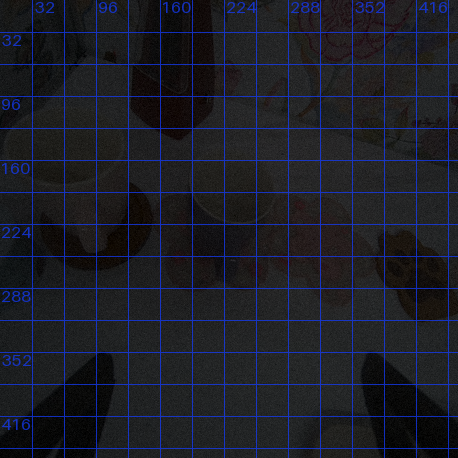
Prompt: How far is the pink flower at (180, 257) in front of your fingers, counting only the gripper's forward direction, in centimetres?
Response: 18.4cm

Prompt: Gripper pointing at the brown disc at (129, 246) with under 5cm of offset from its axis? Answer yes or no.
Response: no

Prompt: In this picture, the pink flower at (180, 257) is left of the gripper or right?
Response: left

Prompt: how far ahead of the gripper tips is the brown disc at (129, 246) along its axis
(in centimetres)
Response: 17.6cm

